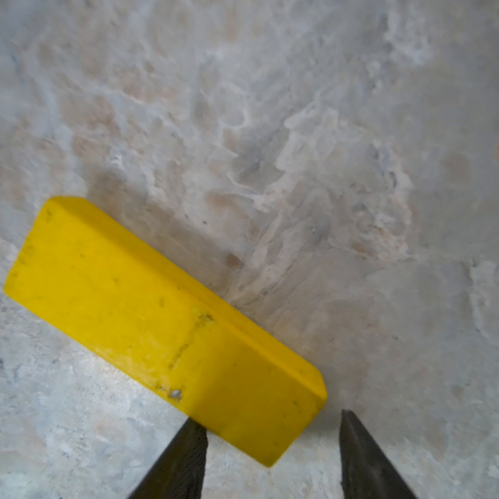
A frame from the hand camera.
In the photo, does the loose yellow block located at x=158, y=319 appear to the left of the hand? yes
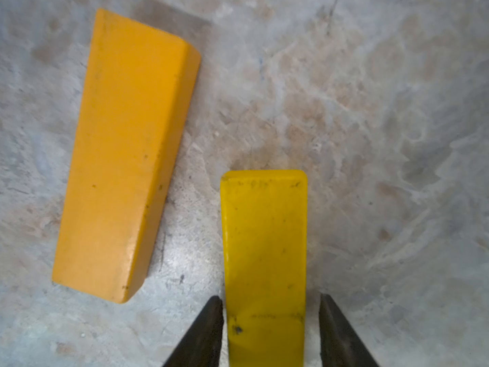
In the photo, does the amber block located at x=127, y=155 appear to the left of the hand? yes
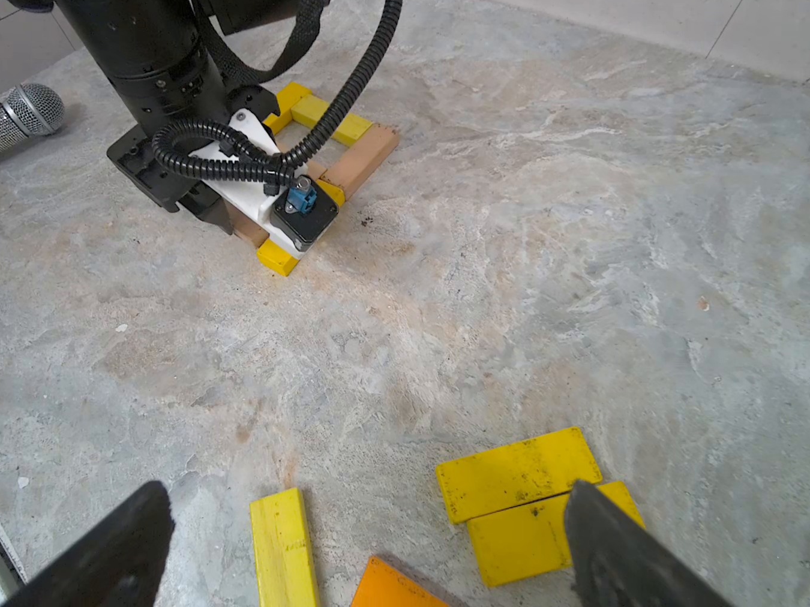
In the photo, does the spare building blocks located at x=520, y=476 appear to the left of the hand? no
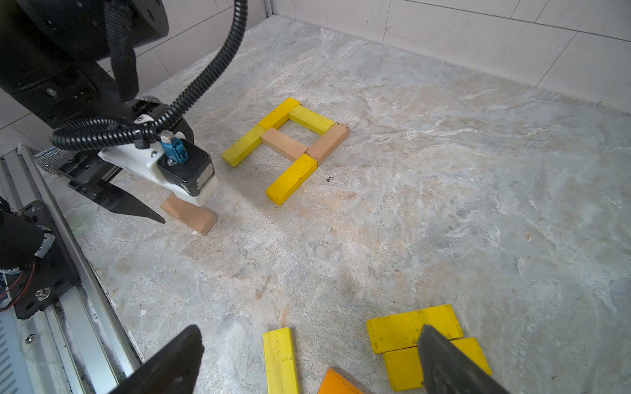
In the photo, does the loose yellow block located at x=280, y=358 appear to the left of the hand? yes
